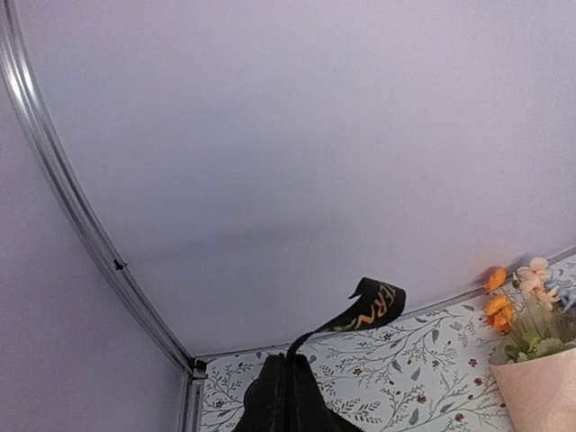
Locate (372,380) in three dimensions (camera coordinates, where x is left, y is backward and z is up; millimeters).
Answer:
(-152, -469, -295)

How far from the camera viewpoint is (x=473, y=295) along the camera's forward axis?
21.63 inches

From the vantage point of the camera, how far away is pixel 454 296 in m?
0.56

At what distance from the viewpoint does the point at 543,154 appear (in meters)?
0.41

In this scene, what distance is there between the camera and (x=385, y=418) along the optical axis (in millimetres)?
403

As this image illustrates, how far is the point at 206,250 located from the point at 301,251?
14.7 centimetres

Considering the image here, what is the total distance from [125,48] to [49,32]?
4.82 inches

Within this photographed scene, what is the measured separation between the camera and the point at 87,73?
1.010 feet

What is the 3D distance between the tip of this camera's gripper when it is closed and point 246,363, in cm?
53.2

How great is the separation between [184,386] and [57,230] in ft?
1.35

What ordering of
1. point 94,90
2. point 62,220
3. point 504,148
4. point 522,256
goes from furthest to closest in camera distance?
1. point 522,256
2. point 504,148
3. point 62,220
4. point 94,90

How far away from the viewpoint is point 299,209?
0.43 metres

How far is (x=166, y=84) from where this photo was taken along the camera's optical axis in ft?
1.08

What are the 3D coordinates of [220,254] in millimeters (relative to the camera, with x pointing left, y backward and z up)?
(99, -462, -65)

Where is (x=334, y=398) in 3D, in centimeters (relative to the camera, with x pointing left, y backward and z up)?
(-8.4, -45.7, -32.0)

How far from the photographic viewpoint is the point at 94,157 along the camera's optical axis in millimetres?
367

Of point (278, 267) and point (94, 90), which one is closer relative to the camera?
point (94, 90)

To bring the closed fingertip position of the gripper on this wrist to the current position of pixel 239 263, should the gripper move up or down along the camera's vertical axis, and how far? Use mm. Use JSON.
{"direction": "down", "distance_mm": 28}

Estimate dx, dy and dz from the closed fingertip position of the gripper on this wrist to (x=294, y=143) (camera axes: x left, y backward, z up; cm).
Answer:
(-1.2, -29.0, 13.9)

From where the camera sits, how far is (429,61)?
33.6 centimetres

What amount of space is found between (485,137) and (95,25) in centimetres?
56.2

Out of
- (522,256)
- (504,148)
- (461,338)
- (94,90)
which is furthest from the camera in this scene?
(522,256)

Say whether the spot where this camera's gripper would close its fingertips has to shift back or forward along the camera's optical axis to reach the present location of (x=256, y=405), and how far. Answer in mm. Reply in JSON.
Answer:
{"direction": "back", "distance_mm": 30}

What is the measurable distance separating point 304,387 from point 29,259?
38.8cm

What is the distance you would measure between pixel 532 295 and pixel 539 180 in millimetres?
223

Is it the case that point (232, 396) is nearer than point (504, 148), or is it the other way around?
point (504, 148)

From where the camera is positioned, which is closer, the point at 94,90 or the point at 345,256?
the point at 94,90
